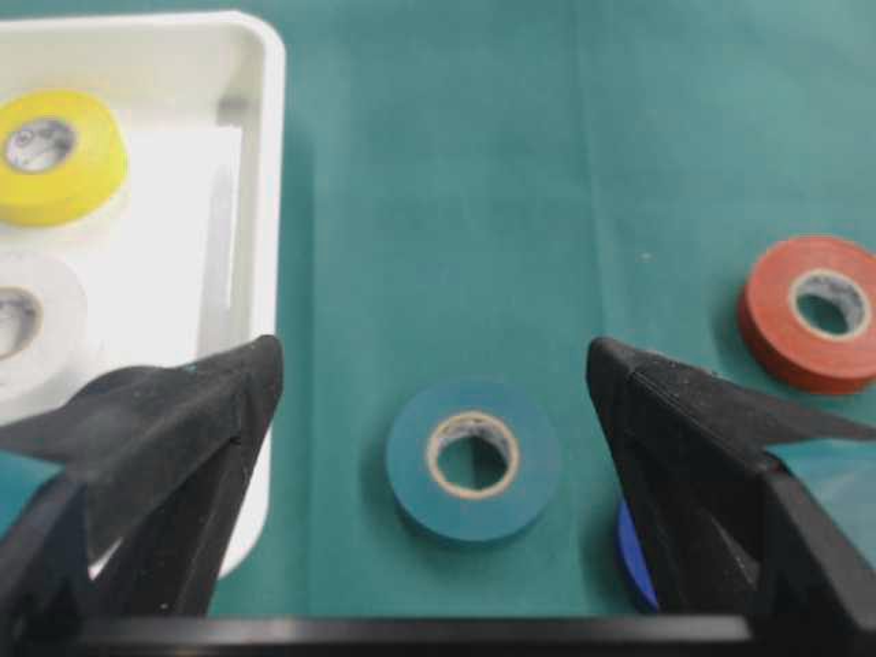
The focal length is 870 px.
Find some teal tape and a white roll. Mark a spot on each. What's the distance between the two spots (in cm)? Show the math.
Teal tape: at (485, 409), depth ≈ 36.4 cm
White roll: at (49, 348), depth ≈ 37.0 cm
Difference in the image plane ≈ 18.7 cm
Depth difference = 37.0 − 36.4 = 0.6 cm
Distance = √(difference in the image plane² + depth difference²) = √(18.7² + 0.6²) = 18.7 cm
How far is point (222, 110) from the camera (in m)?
0.47
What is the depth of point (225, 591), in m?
0.34
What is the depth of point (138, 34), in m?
0.44
